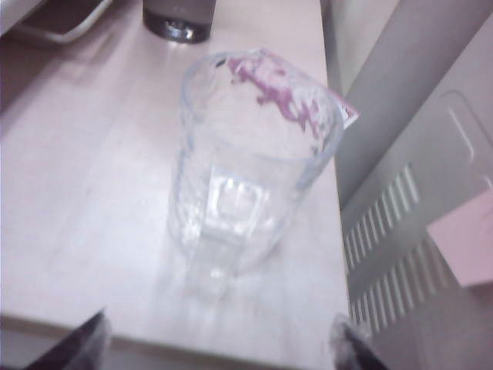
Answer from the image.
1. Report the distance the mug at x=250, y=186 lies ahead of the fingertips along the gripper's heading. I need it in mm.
65
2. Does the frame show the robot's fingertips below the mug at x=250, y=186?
yes
